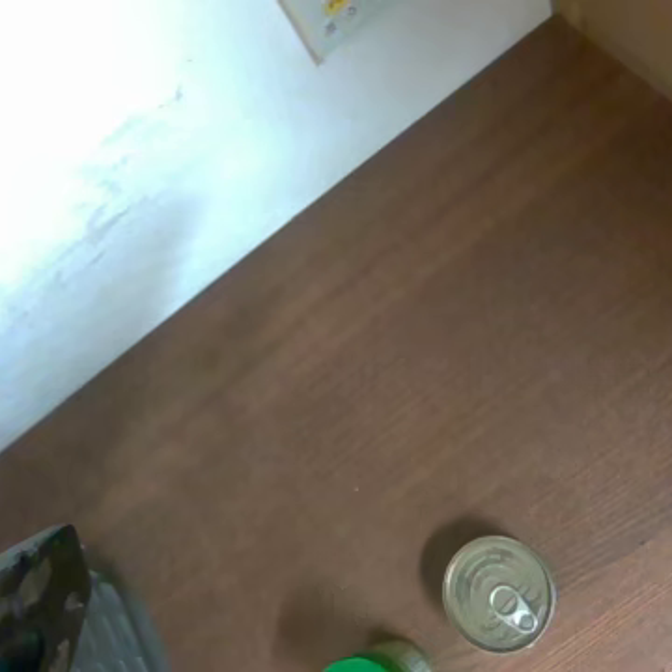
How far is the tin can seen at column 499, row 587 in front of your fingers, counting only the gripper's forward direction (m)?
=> About 0.232 meters, forward only.
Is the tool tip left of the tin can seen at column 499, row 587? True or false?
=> True
